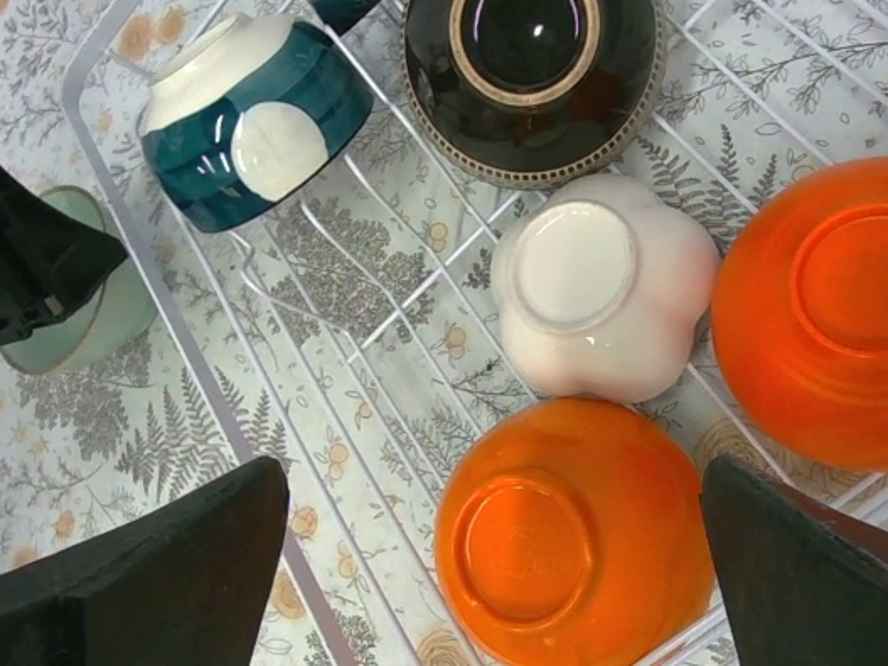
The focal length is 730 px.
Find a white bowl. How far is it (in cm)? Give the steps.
Location: (602, 272)
Endpoints: (559, 394), (636, 182)
Span in pixels = sqrt((636 - 559)^2 + (394 - 182)^2) = 226 px
Real span: about 9.1 cm
Distance from the camera = focal length * real span / span in pixels = 730 * 9.1 / 226 = 29.4 cm
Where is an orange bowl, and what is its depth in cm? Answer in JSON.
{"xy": [572, 548], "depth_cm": 24.8}
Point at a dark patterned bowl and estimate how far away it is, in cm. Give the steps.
Location: (533, 68)
Endpoints: (406, 78), (659, 78)
Span in pixels = 659 - 406 = 253 px
Real span: about 9.8 cm
Distance from the camera = focal length * real span / span in pixels = 730 * 9.8 / 253 = 28.3 cm
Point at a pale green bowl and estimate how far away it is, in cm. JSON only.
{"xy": [66, 346], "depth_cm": 44.6}
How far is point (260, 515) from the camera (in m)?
0.132
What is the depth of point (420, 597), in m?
0.366
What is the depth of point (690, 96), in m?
0.335
